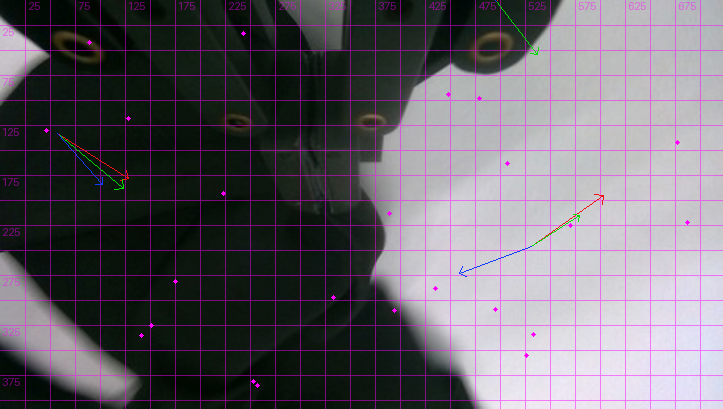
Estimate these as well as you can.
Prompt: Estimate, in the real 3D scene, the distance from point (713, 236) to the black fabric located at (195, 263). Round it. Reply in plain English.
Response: In the real scene, point (713, 236) and the black fabric located at (195, 263) are separated by 19 cm, point to point.

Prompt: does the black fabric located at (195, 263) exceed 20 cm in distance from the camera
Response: No.

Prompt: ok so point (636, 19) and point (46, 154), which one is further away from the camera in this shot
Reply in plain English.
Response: Between point (636, 19) and point (46, 154), the more distant from the lens is point (46, 154).

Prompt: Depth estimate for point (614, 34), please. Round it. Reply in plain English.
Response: In camera coordinates, point (614, 34) has a depth of 10 cm.

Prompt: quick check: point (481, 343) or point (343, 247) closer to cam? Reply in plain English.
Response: Point (481, 343) and point (343, 247) differ in depth, and the closer of them is point (343, 247).

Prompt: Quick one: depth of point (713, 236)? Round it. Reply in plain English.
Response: Point (713, 236) is at a depth of 12 cm.

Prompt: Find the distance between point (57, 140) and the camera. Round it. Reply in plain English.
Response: The camera depth at point (57, 140) is 14 cm.

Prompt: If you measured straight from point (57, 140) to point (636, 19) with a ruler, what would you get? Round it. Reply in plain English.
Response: The distance separating point (57, 140) and point (636, 19) is roughly 19 cm.

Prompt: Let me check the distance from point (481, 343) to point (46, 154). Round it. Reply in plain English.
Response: The real-world distance between point (481, 343) and point (46, 154) is approximately 19 cm.

